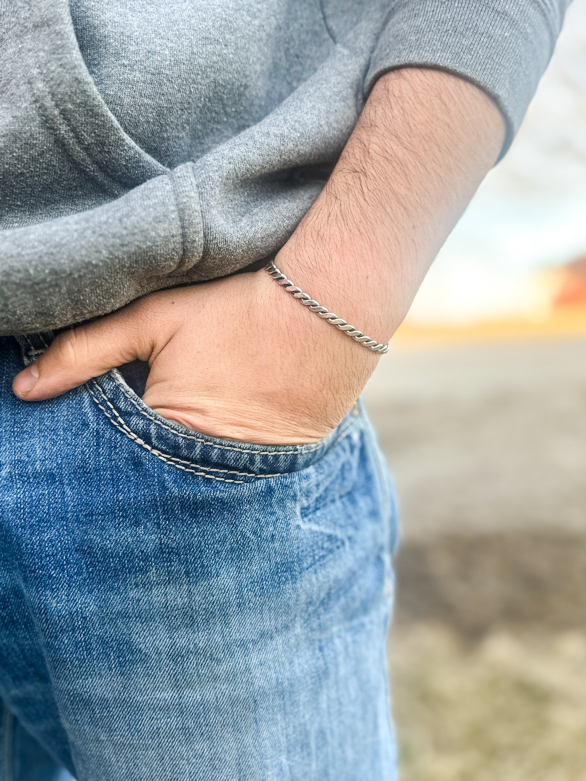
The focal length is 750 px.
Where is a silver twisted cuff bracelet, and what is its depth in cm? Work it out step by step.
Location: (324, 311)
Edges: (265, 267), (384, 353)
Size in pixels = sqrt((384 - 265)^2 + (353 - 267)^2) = 147 px
Actual size ≈ 6.3 cm
Distance = focal length * actual size / size in pixels = 750 * 6.3 / 147 = 32.1 cm
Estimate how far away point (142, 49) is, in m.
0.31
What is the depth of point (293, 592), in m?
0.34
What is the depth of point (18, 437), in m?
0.32
